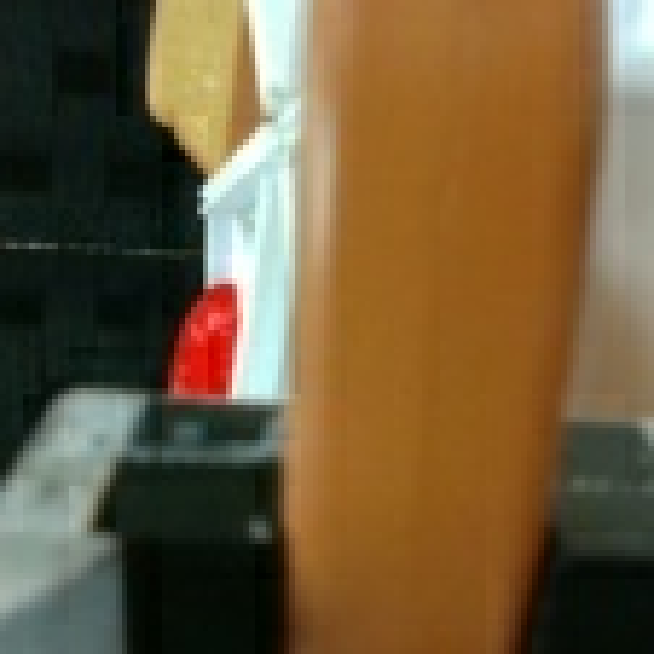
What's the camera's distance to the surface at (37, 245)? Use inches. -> 25.7 in.
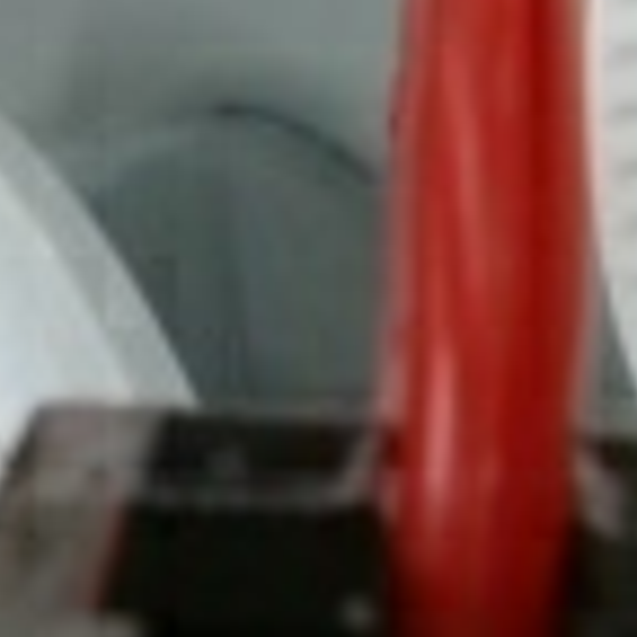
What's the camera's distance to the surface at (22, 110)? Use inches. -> 16.7 in.
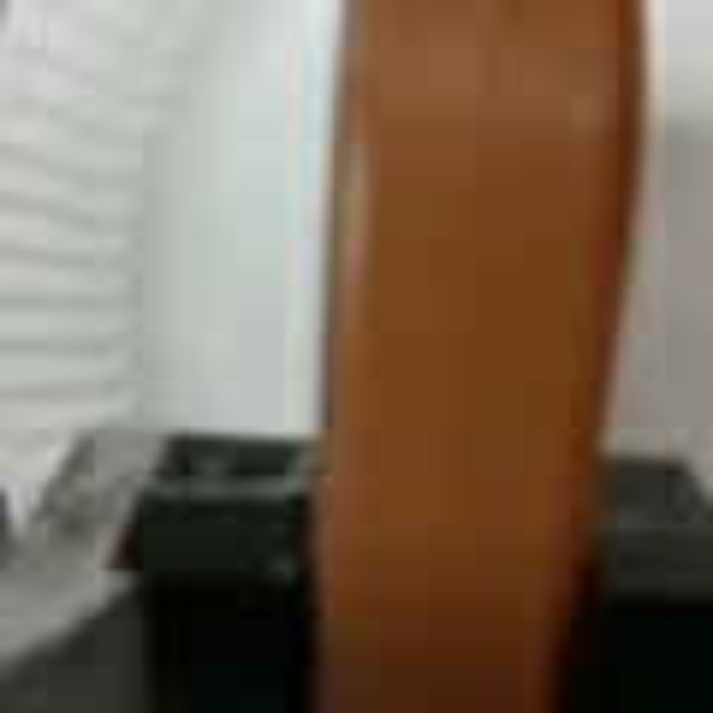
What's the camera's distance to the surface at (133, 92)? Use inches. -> 6.1 in.
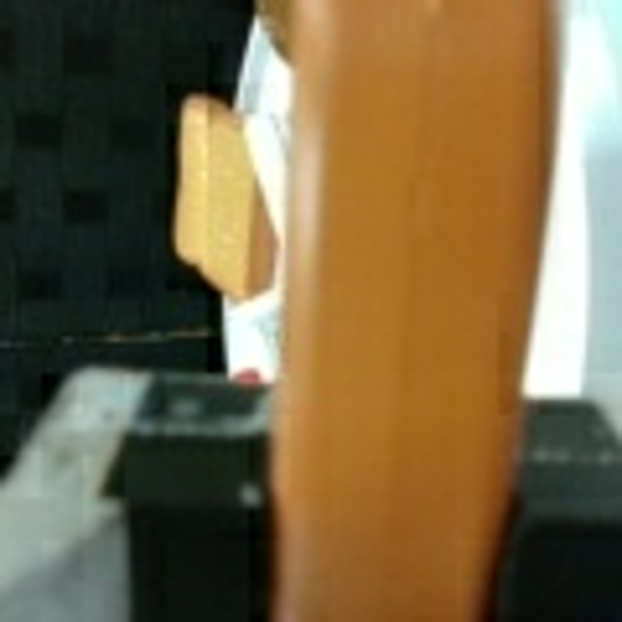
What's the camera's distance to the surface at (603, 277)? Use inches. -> 6.0 in.
